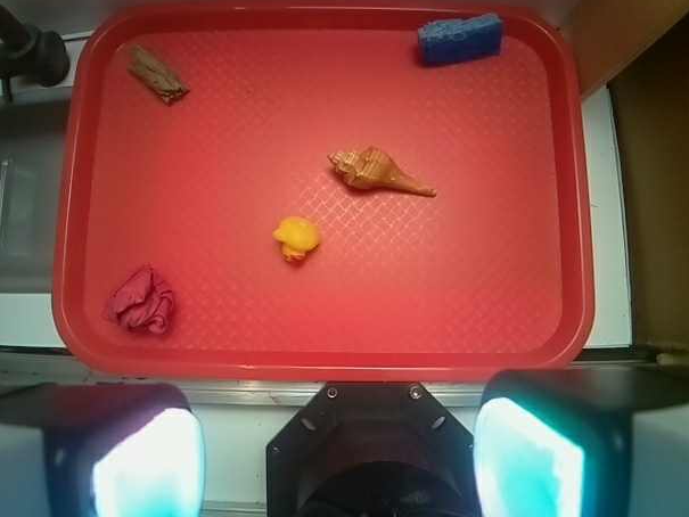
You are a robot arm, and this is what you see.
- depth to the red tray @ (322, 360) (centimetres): 28.5
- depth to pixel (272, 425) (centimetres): 29.3
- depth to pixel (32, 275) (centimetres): 30.2
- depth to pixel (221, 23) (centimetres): 31.8
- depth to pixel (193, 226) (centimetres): 30.1
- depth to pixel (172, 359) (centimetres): 27.9
